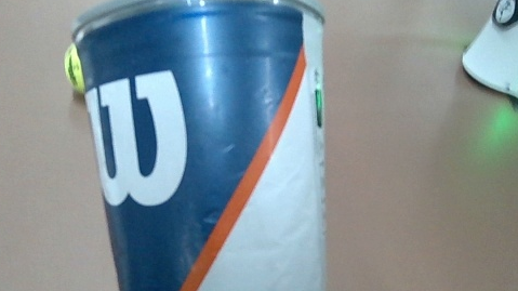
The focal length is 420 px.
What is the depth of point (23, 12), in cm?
75.1
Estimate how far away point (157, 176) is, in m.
0.10
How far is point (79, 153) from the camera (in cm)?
52.6
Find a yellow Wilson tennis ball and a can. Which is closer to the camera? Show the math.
Yellow Wilson tennis ball: at (69, 65), depth ≈ 56.9 cm
Can: at (203, 68), depth ≈ 9.4 cm
Depths: 9.4 < 56.9
Closer: can
